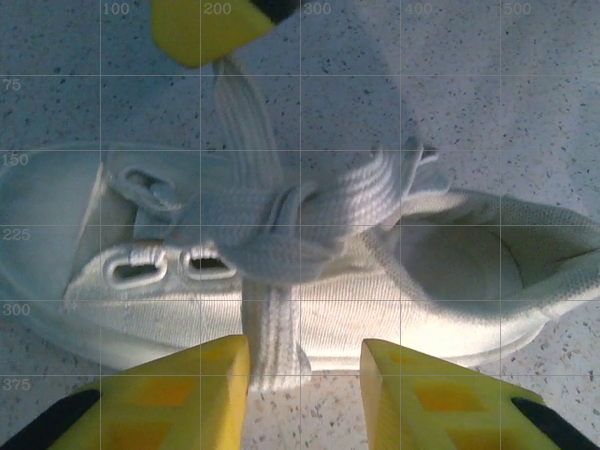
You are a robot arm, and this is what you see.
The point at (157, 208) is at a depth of 13.6 centimeters.
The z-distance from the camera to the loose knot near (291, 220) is 10.3 centimeters.
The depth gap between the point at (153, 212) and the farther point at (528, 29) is 15.8 centimeters.
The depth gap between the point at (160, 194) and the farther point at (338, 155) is 8.6 centimeters.
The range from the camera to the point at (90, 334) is 13.1 centimeters.
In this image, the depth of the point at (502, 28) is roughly 29.2 centimeters.
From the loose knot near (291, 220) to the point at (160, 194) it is 6.2 centimeters.
